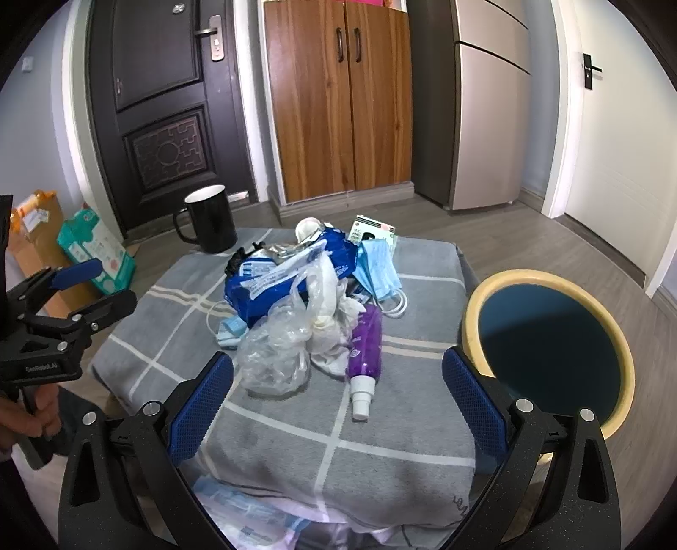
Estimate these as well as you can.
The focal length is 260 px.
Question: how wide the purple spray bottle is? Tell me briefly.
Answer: About 3.0 cm.

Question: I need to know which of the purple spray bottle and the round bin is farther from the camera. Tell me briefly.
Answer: The farther one is the round bin.

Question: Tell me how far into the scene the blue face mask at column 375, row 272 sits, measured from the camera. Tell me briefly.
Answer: 32.1 cm from the camera.

